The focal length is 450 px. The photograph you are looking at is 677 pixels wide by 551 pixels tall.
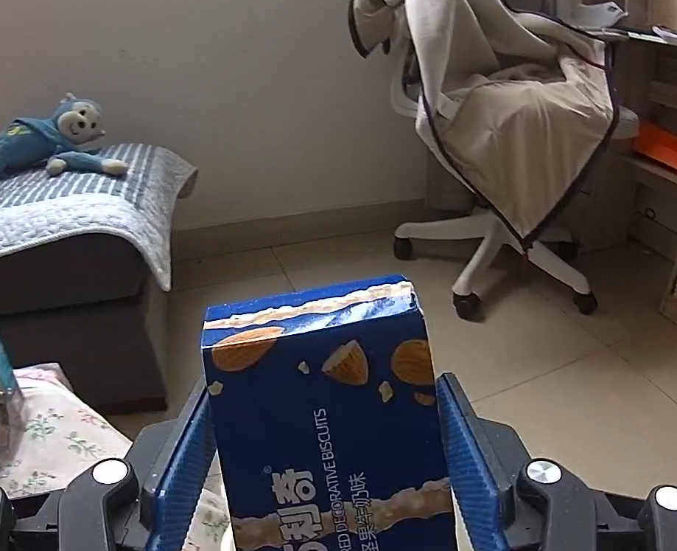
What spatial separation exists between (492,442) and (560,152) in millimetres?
787

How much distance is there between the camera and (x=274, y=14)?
1039mm

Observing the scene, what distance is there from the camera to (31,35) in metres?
0.823

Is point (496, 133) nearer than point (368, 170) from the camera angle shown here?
Yes

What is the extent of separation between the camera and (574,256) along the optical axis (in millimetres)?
1275

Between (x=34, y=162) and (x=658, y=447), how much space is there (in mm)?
1316

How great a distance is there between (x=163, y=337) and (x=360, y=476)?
0.782m

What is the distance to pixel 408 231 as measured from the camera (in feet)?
4.111

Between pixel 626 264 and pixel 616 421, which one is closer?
pixel 616 421

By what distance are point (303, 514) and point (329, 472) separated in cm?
1.2

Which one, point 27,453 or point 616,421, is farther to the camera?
point 616,421

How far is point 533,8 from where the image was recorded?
106.6cm

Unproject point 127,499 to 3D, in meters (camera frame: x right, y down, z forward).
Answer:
(-0.039, 0.042, 0.071)

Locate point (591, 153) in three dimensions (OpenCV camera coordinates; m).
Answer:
(0.474, -0.226, 0.734)

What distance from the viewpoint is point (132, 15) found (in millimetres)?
910

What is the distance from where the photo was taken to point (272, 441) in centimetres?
9.9

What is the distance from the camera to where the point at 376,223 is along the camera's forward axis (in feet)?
4.655

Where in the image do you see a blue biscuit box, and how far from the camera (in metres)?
(337,490), 0.097 metres
